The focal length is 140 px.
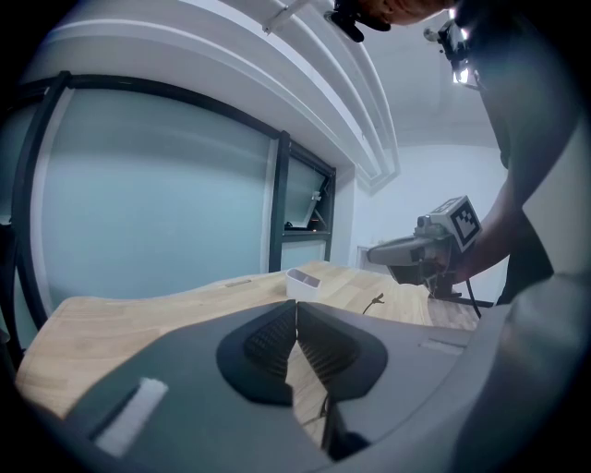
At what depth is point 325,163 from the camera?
1.64m

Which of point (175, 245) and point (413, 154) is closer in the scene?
point (175, 245)

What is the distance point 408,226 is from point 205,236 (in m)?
2.89

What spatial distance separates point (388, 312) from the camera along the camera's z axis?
394 mm

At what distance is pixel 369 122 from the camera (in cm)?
108.4

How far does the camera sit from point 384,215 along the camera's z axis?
7.779 ft

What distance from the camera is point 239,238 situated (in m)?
0.98

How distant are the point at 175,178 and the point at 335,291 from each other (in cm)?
103.3

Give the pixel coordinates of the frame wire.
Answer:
(323,406)

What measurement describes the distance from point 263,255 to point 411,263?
3.580 ft

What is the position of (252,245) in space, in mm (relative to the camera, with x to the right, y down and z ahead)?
(-342, 86, 1078)

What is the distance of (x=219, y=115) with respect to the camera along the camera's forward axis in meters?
0.72

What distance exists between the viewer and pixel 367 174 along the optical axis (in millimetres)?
2326

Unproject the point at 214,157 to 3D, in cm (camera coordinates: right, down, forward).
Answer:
(-53.1, -50.6, 77.2)

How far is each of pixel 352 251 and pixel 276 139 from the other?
1.61m

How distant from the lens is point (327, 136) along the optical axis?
111.0 cm

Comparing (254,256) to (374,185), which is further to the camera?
(374,185)

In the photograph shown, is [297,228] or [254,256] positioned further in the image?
[297,228]
